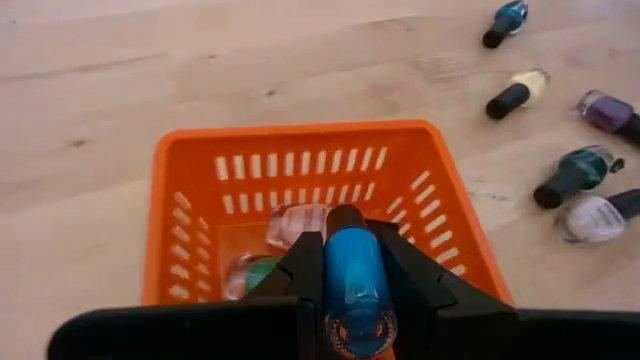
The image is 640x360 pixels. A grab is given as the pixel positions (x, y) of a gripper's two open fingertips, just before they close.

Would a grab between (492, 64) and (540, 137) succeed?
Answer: Yes

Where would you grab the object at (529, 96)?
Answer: [[492, 77], [536, 119]]

